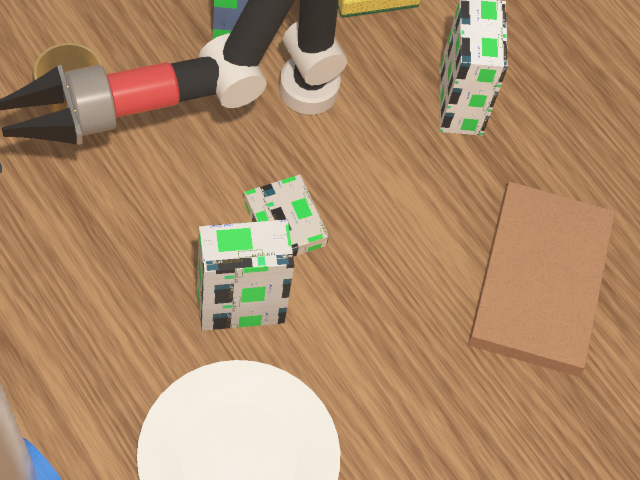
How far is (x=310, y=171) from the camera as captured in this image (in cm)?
175.9

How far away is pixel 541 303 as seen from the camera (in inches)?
65.77

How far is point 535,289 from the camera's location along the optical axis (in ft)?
5.51

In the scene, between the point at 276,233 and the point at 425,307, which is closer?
the point at 276,233

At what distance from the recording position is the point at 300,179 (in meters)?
1.72

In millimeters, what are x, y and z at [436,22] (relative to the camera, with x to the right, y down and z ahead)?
(158, -296, 1886)

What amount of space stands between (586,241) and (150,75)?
0.57m

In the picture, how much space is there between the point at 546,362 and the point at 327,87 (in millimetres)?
448

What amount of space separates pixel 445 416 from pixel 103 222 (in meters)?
0.48

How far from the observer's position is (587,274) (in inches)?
66.72

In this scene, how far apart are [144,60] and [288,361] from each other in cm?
46.0

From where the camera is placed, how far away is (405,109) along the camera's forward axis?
5.957ft

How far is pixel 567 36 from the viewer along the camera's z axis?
6.217 feet

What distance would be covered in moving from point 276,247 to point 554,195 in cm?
41.1

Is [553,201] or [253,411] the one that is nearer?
[253,411]

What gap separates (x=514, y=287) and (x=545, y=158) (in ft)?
0.70

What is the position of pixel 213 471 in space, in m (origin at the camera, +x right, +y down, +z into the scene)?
(-0.120, 0.261, 1.561)

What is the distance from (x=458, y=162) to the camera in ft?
5.86

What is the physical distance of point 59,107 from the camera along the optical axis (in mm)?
1707

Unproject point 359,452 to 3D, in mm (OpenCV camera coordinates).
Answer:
(45, 244, 1592)
